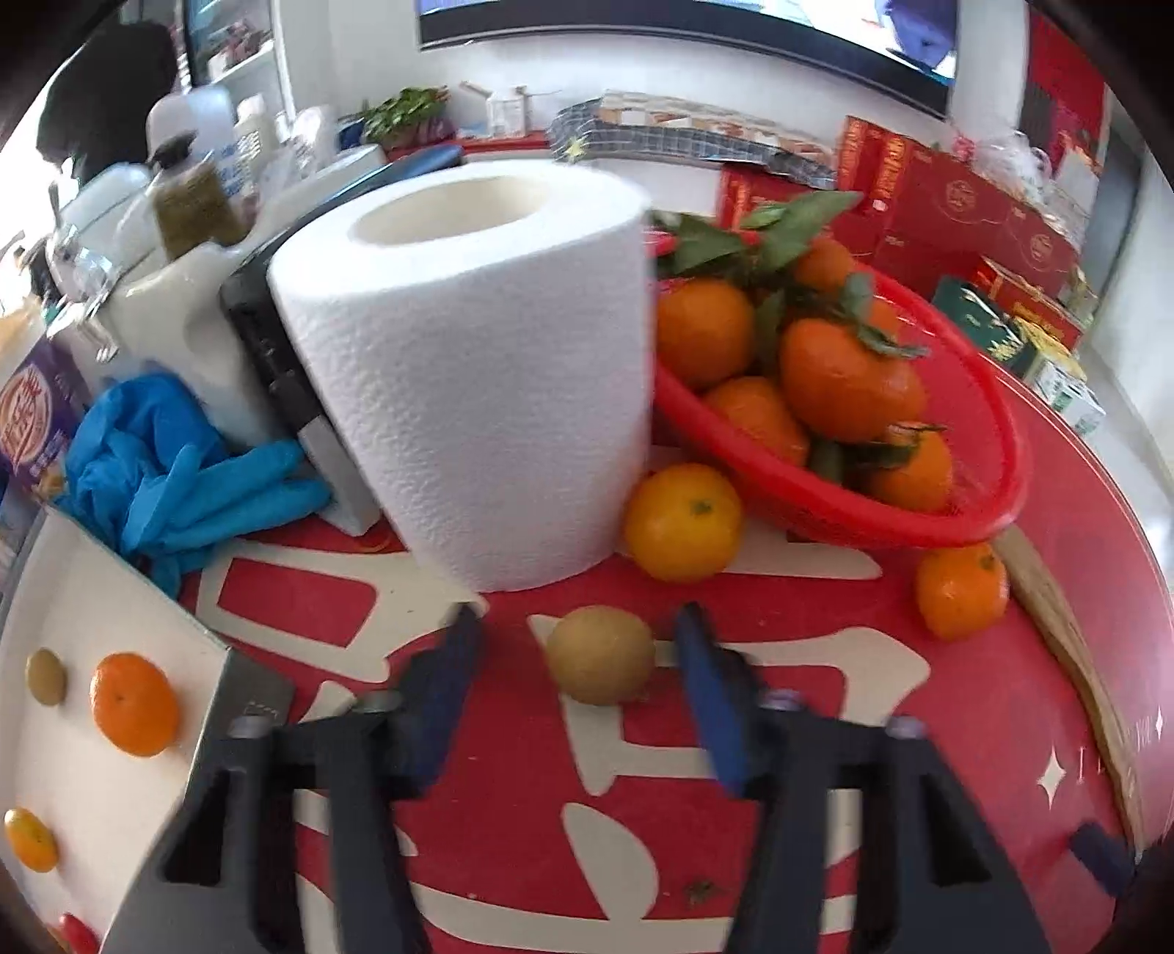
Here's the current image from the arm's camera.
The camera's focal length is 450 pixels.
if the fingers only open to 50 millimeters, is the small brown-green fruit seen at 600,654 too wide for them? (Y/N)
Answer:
N.
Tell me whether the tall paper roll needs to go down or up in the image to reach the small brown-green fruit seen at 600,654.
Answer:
down
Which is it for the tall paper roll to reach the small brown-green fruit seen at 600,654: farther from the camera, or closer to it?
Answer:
farther
